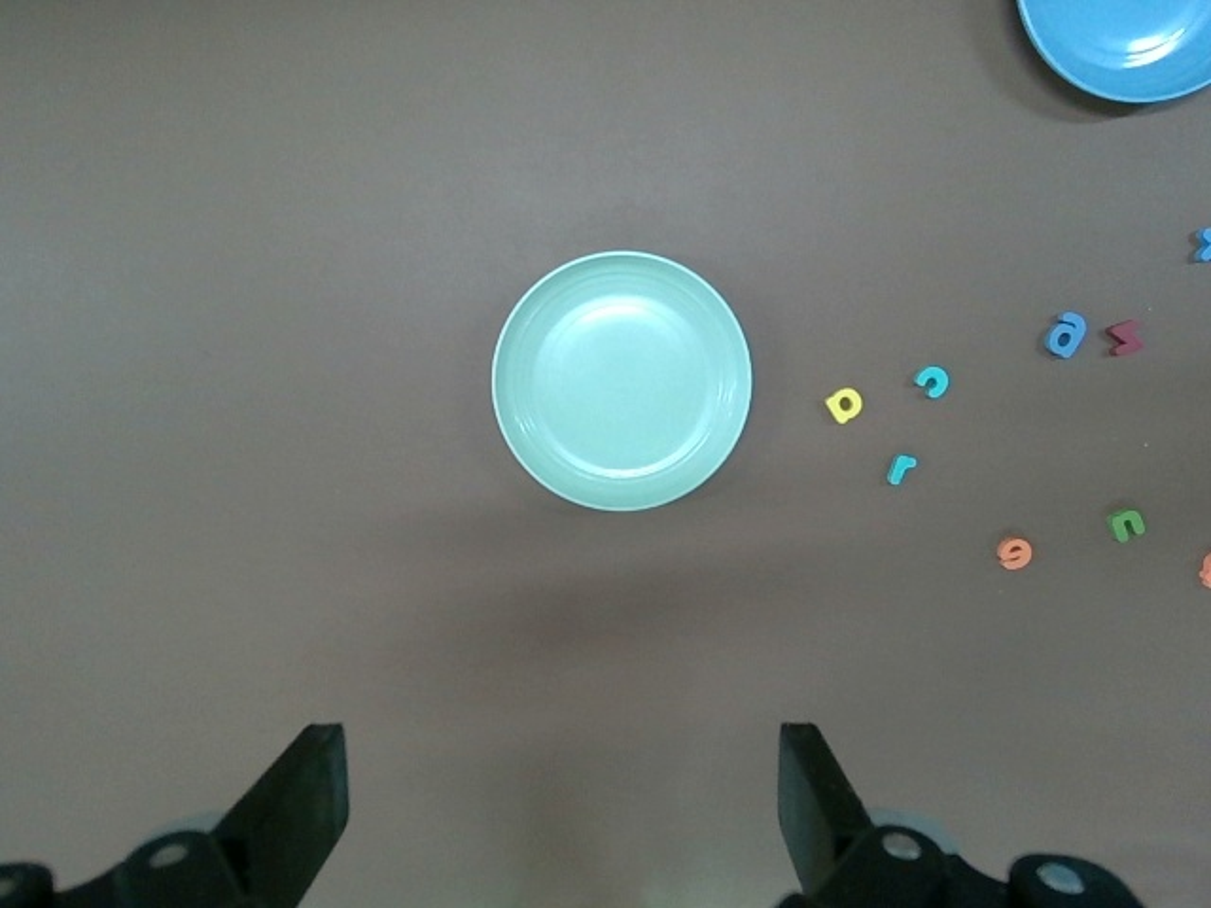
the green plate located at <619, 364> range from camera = 57.3 centimeters
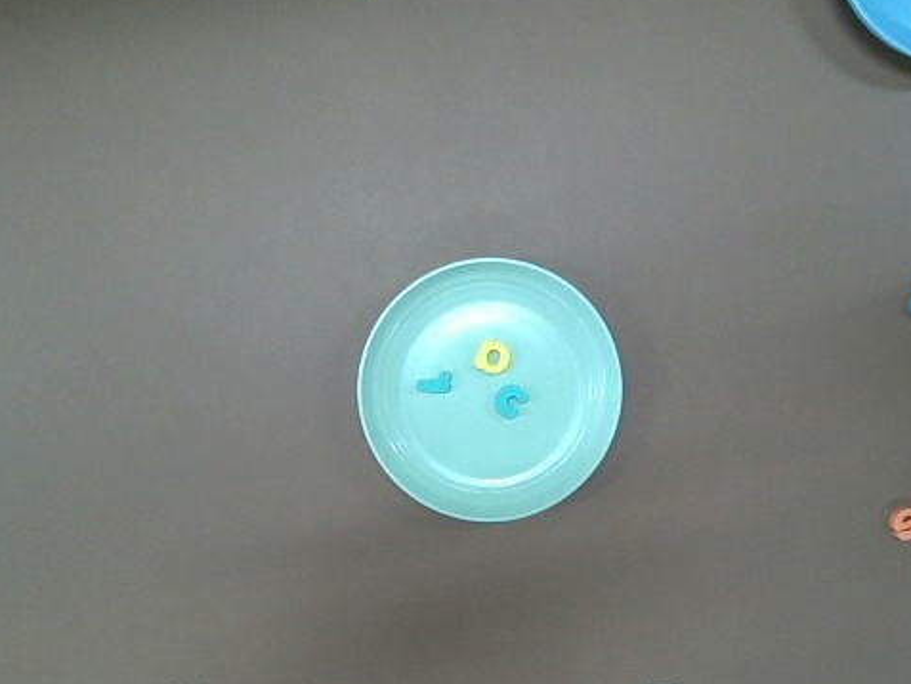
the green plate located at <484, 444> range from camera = 57.5 centimeters
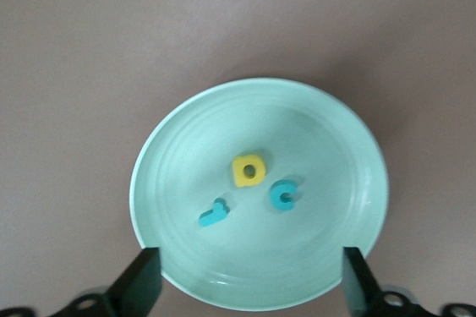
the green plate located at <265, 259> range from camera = 28.5 centimeters
